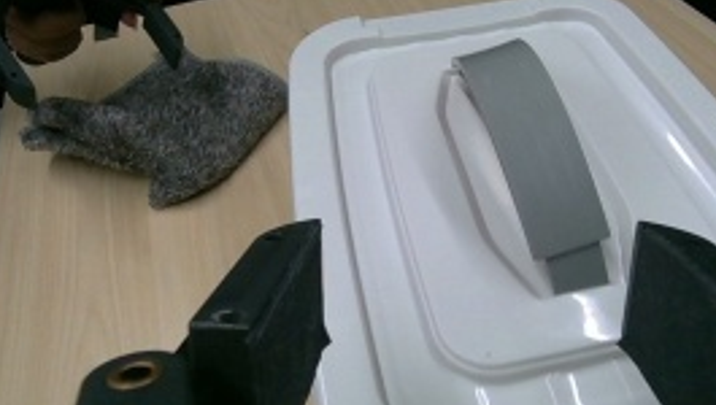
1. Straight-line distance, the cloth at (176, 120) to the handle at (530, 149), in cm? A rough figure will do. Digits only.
33
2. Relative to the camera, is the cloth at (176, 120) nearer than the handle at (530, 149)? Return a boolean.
false
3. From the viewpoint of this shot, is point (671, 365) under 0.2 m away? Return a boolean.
true
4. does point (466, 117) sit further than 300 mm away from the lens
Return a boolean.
false
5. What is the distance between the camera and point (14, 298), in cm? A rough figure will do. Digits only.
38
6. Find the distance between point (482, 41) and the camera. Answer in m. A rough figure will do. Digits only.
0.28
